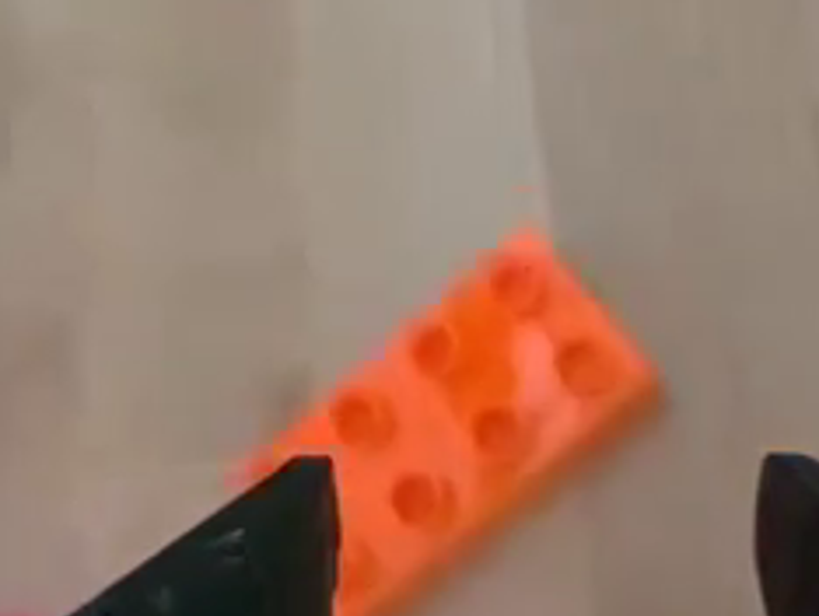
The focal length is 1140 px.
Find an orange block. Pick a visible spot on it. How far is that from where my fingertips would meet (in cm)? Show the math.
Where the fingertips would meet: pixel (555, 530), depth ≈ 11.0 cm
Orange block: pixel (516, 376), depth ≈ 17.3 cm
Ahead = object depth - fingertip depth = 17.3 - 11.0 = 6.3 cm
Right of the fingertips ≈ 0.0 cm
Down from the fingertips ≈ -1.2 cm
Straight-line distance = sqrt(ahead^2 + right^2 + down^2) = sqrt(6.3^2 + 0.0^2 + (-1.2)^2) = 6.4 cm
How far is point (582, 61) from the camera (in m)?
0.203
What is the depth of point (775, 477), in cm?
10.7
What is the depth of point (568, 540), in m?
0.183
